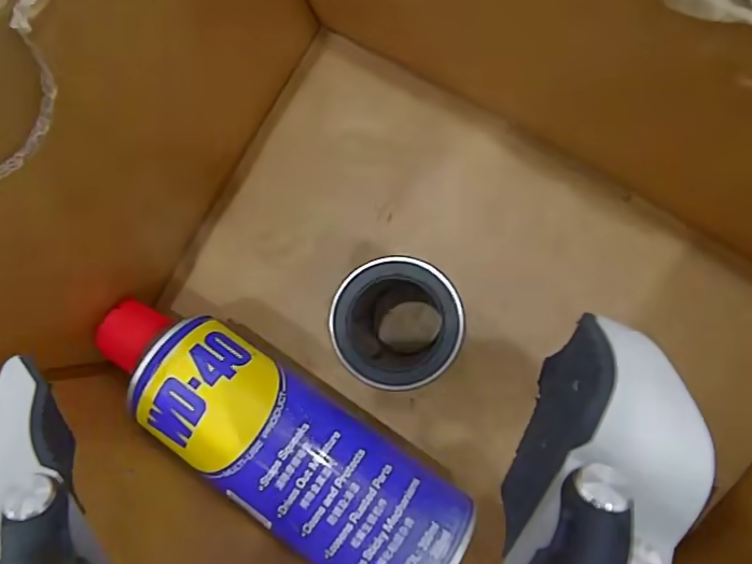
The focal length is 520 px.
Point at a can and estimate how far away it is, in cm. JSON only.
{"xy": [301, 470], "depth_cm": 21.1}
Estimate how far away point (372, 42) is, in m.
0.245
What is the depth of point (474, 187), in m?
0.247
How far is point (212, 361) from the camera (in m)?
0.226
